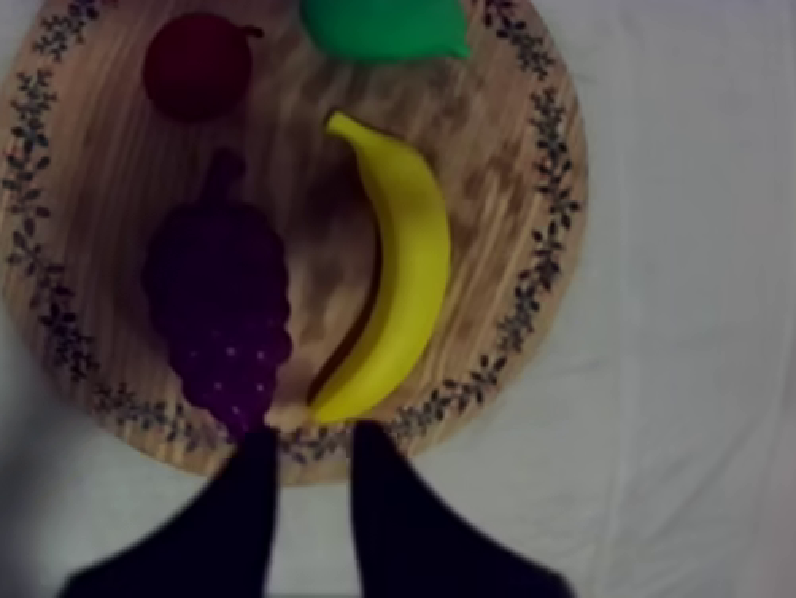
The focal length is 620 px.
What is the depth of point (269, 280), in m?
0.251
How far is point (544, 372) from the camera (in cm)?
34.4
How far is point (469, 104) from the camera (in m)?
0.294
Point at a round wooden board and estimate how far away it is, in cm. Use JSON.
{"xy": [92, 163], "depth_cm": 26.0}
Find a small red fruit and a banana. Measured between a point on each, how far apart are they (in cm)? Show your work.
Small red fruit: at (196, 69), depth ≈ 22.9 cm
Banana: at (404, 191), depth ≈ 27.0 cm
Gap in the image plane ≈ 9.6 cm
Depth gap = 27.0 - 22.9 = 4.1 cm
Distance = √(gap in the image plane² + depth gap²) = √(9.6² + 4.1²) = 10.4 cm
